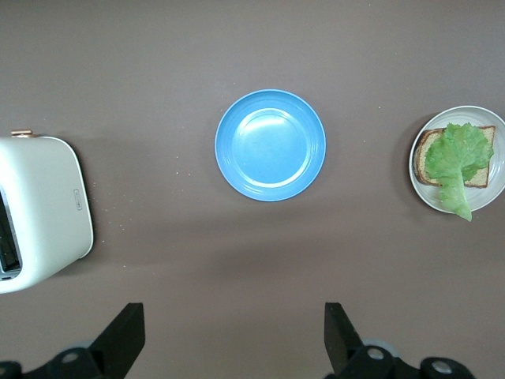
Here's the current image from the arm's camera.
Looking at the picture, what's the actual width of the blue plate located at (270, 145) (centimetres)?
20.1 cm or so.

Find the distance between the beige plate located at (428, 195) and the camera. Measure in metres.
Close to 0.579 m.

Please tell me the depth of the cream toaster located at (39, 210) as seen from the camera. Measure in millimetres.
438 mm.

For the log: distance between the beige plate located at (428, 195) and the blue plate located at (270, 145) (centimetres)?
approx 31.6 cm

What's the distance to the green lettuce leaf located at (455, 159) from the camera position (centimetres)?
The camera is 52.8 cm from the green lettuce leaf located at (455, 159).

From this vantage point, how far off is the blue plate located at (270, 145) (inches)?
I'd estimate 22.2 in.

